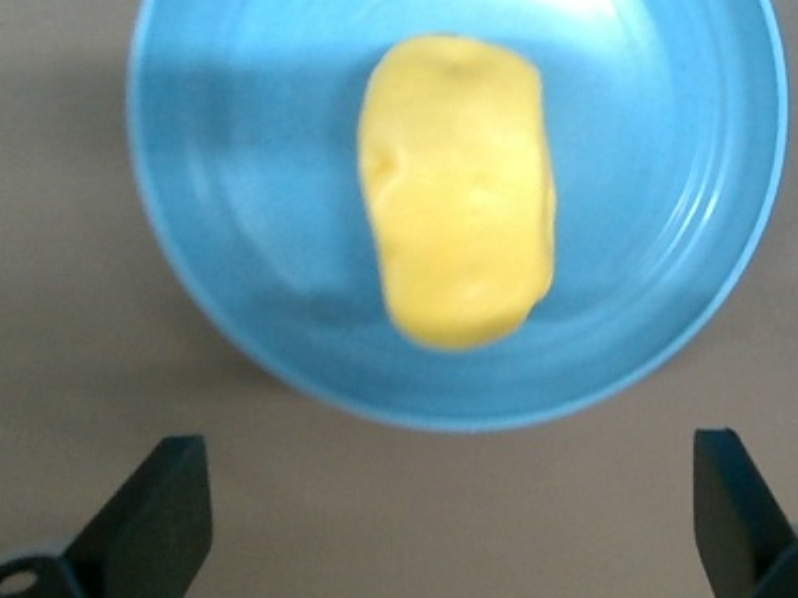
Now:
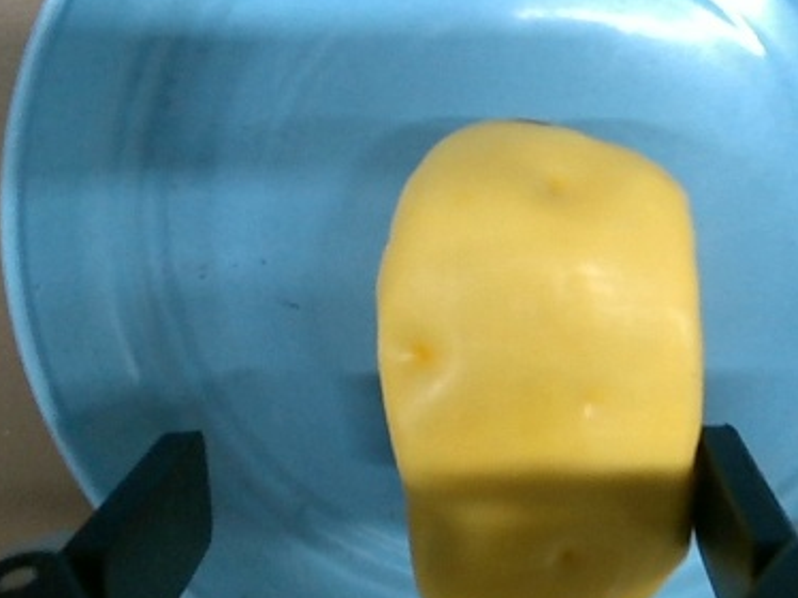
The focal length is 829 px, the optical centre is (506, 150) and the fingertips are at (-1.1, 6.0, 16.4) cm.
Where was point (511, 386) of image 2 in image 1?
[434, 176]
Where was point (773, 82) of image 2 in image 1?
[606, 11]
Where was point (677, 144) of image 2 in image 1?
[545, 52]
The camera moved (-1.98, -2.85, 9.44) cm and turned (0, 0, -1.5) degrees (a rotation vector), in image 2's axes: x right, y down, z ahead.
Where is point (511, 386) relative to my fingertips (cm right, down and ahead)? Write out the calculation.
Same point in image 1: (434, 176)
Lens distortion: small
Corrected for the turn = (434, 176) rotated by (0, 0, 1.5) degrees = (433, 174)
Disparity in y = 174 - 386 = -212 px
Pixels from centre = 174 - 150 = 24 px
Depth = (focal length * move down - pixels from centre * move ahead) / disparity = (829 * (-2.85) - 24 * 9.44) / (-212) = (-2362.65 - 226.56) / (-212) = -2589.21 / (-212) = 12.2 cm
Right of the camera = (x - centre x) * depth / focal length = (511 - 506) * 12.2 / 829 = 0.1 cm
Down from the camera = (y - centre y) * depth / focal length = (386 - 150) * 12.2 / 829 = 3.5 cm
Offset = (right, down, depth) - fingertips = (0.1, 3.5, 12.2) - (-1.1, 6.0, 16.4) = (1.2, -2.5, -4.2) cm
Between the fingers? no
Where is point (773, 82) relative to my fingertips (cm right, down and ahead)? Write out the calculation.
Same point in image 1: (606, 11)
Lens distortion: small
Corrected for the turn = (606, 11) rotated by (0, 0, 1.5) degrees = (610, 14)
Disparity in x = 610 - 773 = -163 px
Pixels from centre = 610 - 506 = 104 px
Depth = (focal length * move right - pixels from centre * move ahead) / disparity = (829 * (-1.98) - 104 * 9.44) / (-163) = (-1641.42 - 981.76) / (-163) = -2623.18 / (-163) = 16.1 cm
Right of the camera = (x - centre x) * depth / focal length = (773 - 506) * 16.1 / 829 = 5.2 cm
Down from the camera = (y - centre y) * depth / focal length = (82 - 150) * 16.1 / 829 = -1.3 cm
Offset = (right, down, depth) - fingertips = (5.2, -1.3, 16.1) - (-1.1, 6.0, 16.4) = (6.3, -7.3, -0.3) cm
Between the fingers? no
